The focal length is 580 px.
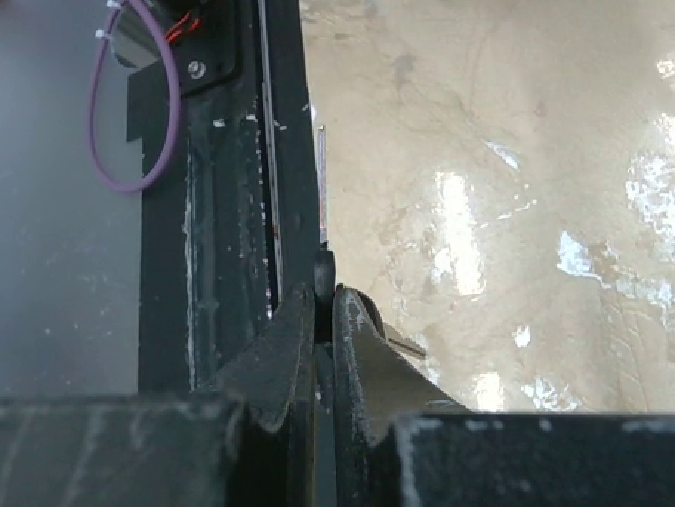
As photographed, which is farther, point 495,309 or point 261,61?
point 261,61

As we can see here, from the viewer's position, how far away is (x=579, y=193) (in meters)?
0.30

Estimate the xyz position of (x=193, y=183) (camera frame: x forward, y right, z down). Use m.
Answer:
(0.424, -0.106, -0.052)

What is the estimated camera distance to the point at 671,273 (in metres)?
0.27

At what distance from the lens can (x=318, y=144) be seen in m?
0.39

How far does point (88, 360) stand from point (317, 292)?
353 millimetres

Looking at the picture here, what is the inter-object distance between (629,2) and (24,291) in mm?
489

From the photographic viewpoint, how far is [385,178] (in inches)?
14.01

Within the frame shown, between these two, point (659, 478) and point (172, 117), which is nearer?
point (659, 478)

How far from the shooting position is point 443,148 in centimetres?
34.2

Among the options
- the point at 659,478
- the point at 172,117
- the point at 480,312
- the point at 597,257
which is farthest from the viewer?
the point at 172,117

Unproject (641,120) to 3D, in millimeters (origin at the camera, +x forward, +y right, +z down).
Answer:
(292, 154, -67)

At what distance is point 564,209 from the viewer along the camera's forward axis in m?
0.30

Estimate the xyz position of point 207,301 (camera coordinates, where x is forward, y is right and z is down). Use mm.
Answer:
(393, -87, 32)

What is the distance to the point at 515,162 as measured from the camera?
31.8cm

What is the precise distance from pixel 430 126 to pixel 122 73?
29.4cm

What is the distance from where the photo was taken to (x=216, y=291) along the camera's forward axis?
39.3 centimetres

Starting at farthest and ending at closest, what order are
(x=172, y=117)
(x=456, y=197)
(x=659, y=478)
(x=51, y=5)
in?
(x=51, y=5) → (x=172, y=117) → (x=456, y=197) → (x=659, y=478)

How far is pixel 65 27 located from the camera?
0.56m

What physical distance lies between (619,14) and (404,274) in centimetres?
18.4

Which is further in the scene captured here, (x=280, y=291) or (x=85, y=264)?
(x=85, y=264)

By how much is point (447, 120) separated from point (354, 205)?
0.08 metres

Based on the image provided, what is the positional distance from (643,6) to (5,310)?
518 millimetres
